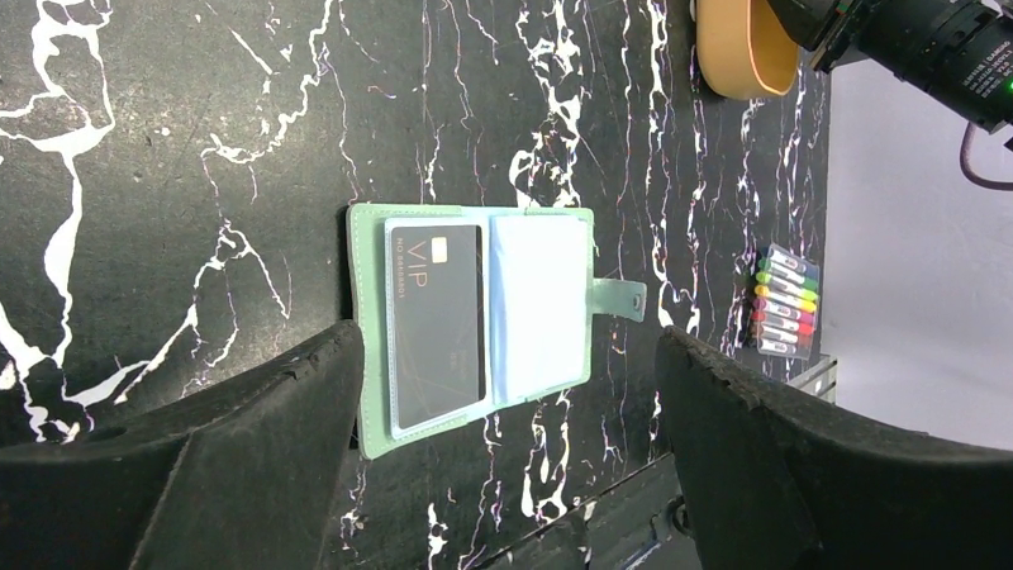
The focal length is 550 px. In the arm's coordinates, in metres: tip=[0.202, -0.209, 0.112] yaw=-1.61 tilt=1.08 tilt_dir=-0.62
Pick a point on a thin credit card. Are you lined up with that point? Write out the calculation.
Thin credit card: pixel (437, 252)
Where the gripper would land if lowered straight down: (330, 307)
Offset right in the image ≈ 0.045 m
Offset up in the image ≈ 0.022 m
Image right, in the arm's axes = (cos(yaw), sin(yaw)) = (cos(-1.61), sin(-1.61)) = (-0.039, -0.999)
Image up, in the arm's axes = (-sin(yaw), cos(yaw)) = (0.999, -0.039)
Move = offset right * image right + offset up * image up = 0.045 * (-0.039, -0.999) + 0.022 * (0.999, -0.039) = (0.020, -0.046) m
New position = tip + move = (0.202, -0.209) + (0.020, -0.046) = (0.222, -0.255) m
Distance to move = sqrt(0.020^2 + (-0.046)^2) = 0.050 m
Lined up (within 0.02 m)? 0.050 >= 0.02, so no
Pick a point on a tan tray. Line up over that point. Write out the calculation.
Tan tray: pixel (747, 51)
Where the gripper would land if lowered straight down: (330, 307)
Offset right in the image ≈ 0.283 m
Offset up in the image ≈ 0.161 m
Image right, in the arm's axes = (cos(yaw), sin(yaw)) = (cos(-1.61), sin(-1.61)) = (-0.039, -0.999)
Image up, in the arm's axes = (-sin(yaw), cos(yaw)) = (0.999, -0.039)
Move = offset right * image right + offset up * image up = 0.283 * (-0.039, -0.999) + 0.161 * (0.999, -0.039) = (0.150, -0.289) m
New position = tip + move = (0.202, -0.209) + (0.150, -0.289) = (0.352, -0.498) m
Distance to move = sqrt(0.150^2 + (-0.289)^2) = 0.326 m
Lined up to begin with (within 0.02 m)? 0.326 >= 0.02, so no
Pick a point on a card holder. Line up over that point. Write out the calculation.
Card holder: pixel (546, 294)
Where the gripper would land if lowered straight down: (330, 307)
Offset right in the image ≈ 0.120 m
Offset up in the image ≈ -0.001 m
Image right, in the arm's axes = (cos(yaw), sin(yaw)) = (cos(-1.61), sin(-1.61)) = (-0.039, -0.999)
Image up, in the arm's axes = (-sin(yaw), cos(yaw)) = (0.999, -0.039)
Move = offset right * image right + offset up * image up = 0.120 * (-0.039, -0.999) + (-0.001) * (0.999, -0.039) = (-0.006, -0.120) m
New position = tip + move = (0.202, -0.209) + (-0.006, -0.120) = (0.196, -0.329) m
Distance to move = sqrt((-0.006)^2 + (-0.120)^2) = 0.120 m
Lined up to begin with (within 0.02 m)? 0.120 >= 0.02, so no
